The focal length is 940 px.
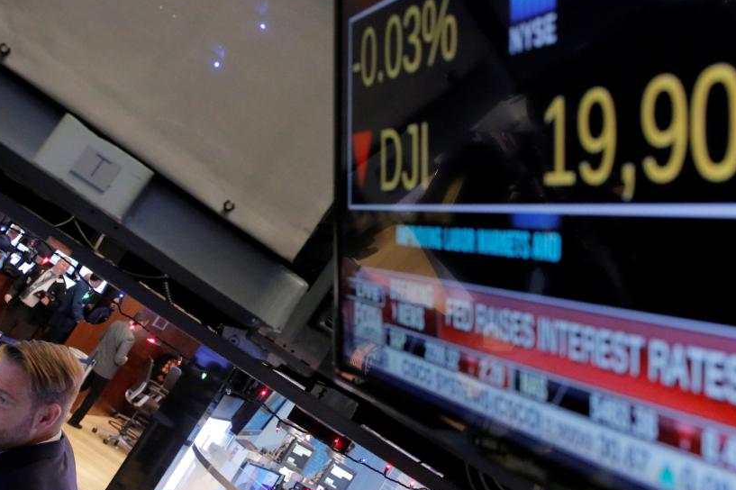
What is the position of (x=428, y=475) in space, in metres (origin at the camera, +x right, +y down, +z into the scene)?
(0.20, 0.74, 3.01)

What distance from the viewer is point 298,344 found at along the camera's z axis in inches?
113

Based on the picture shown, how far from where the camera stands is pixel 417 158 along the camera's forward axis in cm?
180

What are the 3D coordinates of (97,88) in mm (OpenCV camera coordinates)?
(-779, -453, 2743)

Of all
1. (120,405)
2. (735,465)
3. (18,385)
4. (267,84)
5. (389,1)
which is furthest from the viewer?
(120,405)

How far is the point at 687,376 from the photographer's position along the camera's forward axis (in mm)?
1146

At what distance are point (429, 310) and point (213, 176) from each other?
1208 millimetres

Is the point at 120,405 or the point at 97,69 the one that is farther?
the point at 120,405

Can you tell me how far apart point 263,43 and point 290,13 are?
117 millimetres

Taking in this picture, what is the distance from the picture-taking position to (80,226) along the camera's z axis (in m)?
3.16

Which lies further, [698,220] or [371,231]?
[371,231]

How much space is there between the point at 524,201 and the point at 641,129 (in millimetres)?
286

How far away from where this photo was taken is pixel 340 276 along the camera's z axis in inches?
83.1

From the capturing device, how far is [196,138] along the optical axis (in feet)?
9.03

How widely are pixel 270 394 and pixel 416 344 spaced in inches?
260

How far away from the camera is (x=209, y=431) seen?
30.0 feet

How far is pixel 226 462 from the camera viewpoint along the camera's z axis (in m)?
8.65

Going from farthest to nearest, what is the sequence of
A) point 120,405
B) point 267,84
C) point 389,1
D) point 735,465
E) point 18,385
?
point 120,405 > point 18,385 > point 267,84 > point 389,1 > point 735,465

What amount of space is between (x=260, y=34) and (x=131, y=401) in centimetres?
1131

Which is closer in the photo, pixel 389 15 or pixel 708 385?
pixel 708 385

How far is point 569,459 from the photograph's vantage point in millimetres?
1375

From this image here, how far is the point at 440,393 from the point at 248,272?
1277 millimetres

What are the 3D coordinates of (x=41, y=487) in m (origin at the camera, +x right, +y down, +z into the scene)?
(-1.07, 0.80, 3.17)
